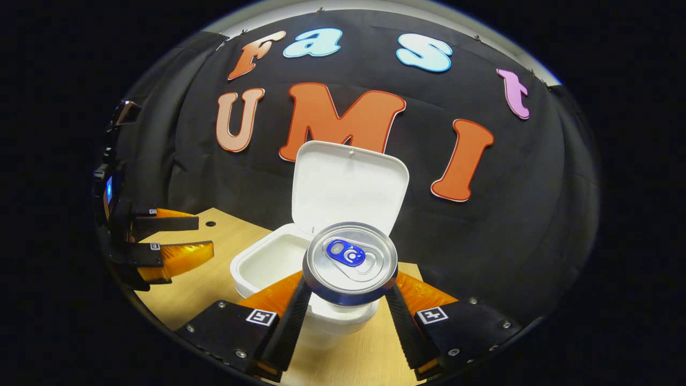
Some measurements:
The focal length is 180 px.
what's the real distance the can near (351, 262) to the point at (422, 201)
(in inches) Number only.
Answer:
19
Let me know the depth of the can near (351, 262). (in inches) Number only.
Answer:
4
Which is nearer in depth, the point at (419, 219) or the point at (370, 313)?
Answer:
point at (370, 313)
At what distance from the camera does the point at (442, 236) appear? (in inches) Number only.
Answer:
21
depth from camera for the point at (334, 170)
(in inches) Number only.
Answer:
10
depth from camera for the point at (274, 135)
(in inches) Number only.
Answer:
20
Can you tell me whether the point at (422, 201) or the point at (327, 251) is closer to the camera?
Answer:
point at (327, 251)
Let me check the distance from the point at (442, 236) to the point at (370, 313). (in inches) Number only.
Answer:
20
